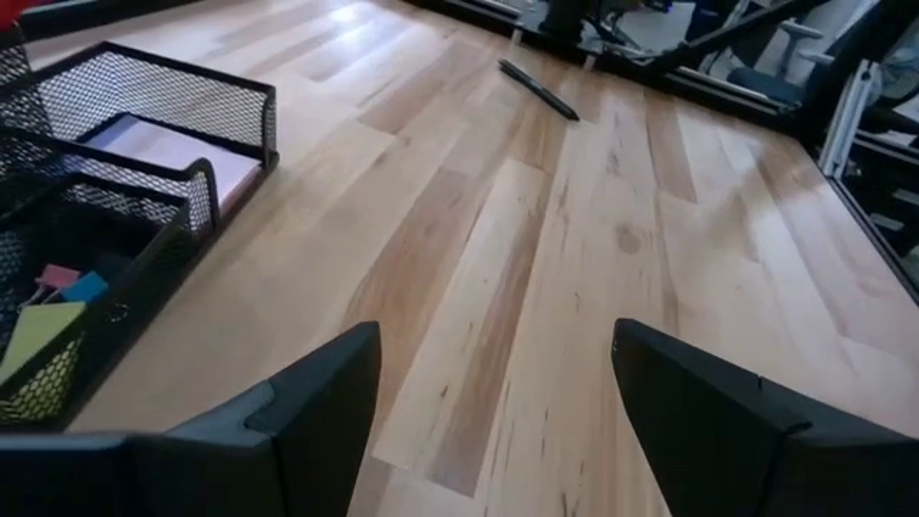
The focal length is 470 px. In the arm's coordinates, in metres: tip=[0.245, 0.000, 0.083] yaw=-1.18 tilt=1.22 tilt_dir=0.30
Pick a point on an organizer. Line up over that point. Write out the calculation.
Organizer: at (94, 201)
Going straight down, the gripper lands: below the picture
Error right in the picture ≈ -0.180 m
Error up in the picture ≈ 0.122 m
Picture right, in the arm's axes = (cos(yaw), sin(yaw)) = (cos(-1.18), sin(-1.18)) = (0.381, -0.925)
Picture up, in the arm's axes = (-sin(yaw), cos(yaw)) = (0.925, 0.381)
Move = error right · picture right + error up · picture up = -0.180 · (0.381, -0.925) + 0.122 · (0.925, 0.381) = (0.044, 0.213) m
Target = tip + move = (0.245, 0.000) + (0.044, 0.213) = (0.289, 0.213) m
Length of the move = √(0.044² + 0.213²) = 0.217 m
Lined up before moving (within 0.02 m)? 0.217 ≥ 0.02, so no
